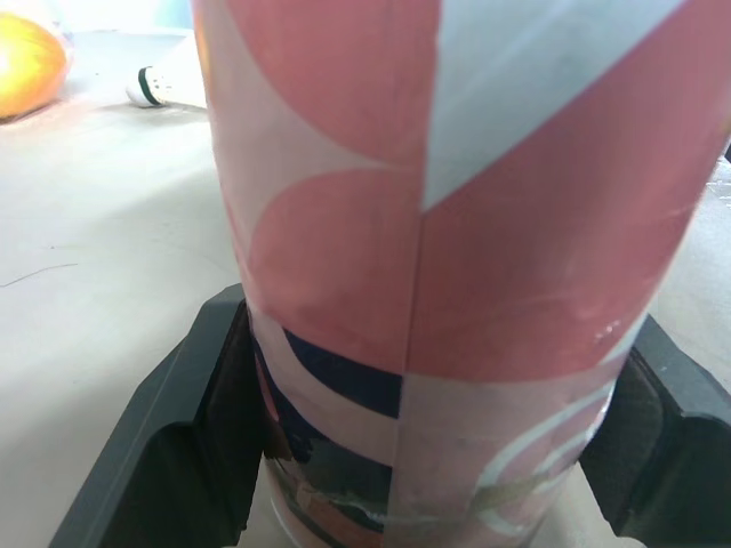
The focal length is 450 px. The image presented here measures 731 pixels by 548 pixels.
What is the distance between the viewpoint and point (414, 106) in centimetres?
4.2

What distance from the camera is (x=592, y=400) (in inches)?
2.37

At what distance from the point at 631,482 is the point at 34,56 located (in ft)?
1.171

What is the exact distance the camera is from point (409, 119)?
4.3cm

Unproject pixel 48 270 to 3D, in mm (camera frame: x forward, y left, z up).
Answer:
(146, 104, 1)

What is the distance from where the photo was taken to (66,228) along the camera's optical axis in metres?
0.168

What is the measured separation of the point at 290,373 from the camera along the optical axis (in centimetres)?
5.8

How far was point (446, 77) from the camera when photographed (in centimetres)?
4.0

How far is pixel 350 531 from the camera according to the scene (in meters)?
0.065

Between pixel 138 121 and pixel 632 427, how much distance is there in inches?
11.83

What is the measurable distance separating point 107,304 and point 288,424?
96 millimetres

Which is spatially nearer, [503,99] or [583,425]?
[503,99]

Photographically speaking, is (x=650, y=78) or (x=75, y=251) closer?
(x=650, y=78)

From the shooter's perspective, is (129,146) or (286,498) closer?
(286,498)

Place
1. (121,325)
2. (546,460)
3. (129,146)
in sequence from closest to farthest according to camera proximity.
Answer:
(546,460)
(121,325)
(129,146)

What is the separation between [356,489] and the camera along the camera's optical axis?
0.197 ft

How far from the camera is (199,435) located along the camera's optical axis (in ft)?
0.191

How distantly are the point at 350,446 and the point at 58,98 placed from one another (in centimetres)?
36.0

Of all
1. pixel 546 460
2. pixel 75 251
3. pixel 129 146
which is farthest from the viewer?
pixel 129 146

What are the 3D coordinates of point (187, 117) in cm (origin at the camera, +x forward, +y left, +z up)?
(28.5, 11.3, 9.9)

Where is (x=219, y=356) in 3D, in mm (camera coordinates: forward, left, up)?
(65, 21, -12)

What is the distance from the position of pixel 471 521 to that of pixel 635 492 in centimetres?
2.4
